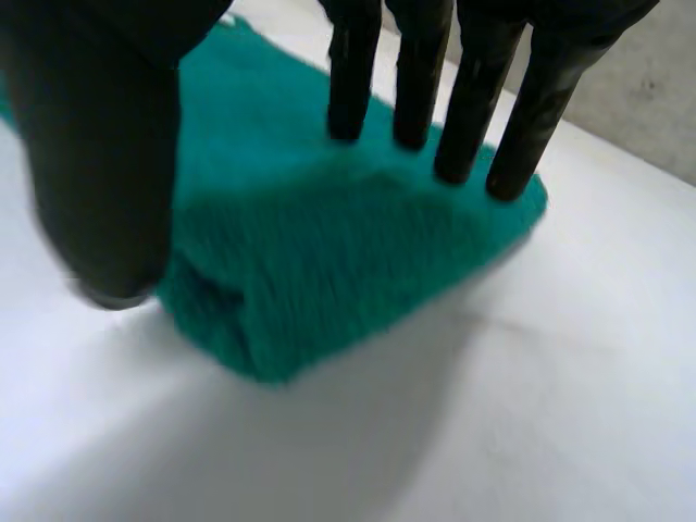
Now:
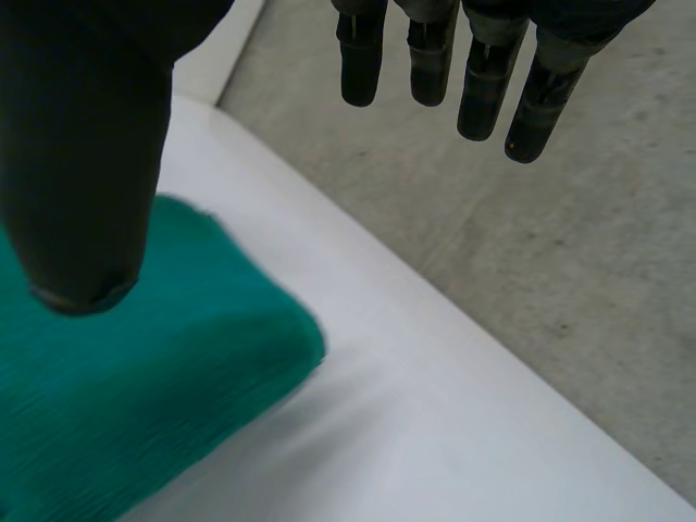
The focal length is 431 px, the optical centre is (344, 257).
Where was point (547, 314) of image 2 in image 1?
[631, 77]
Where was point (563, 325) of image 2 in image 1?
[652, 84]
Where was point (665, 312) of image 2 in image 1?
out of view
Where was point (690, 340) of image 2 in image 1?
out of view
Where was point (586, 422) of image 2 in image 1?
[685, 186]
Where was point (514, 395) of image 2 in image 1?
[596, 160]
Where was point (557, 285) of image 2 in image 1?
[642, 36]
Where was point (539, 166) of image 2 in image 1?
out of view
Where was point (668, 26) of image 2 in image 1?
out of view
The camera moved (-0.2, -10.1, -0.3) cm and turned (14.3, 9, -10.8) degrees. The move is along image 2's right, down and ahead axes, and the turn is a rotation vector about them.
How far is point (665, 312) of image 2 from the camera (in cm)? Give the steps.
Match in image 1: out of view, so can't triangulate
Estimated depth ≈ 53.8 cm
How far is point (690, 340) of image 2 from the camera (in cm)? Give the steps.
Match in image 1: out of view, so can't triangulate
Estimated depth ≈ 52.7 cm
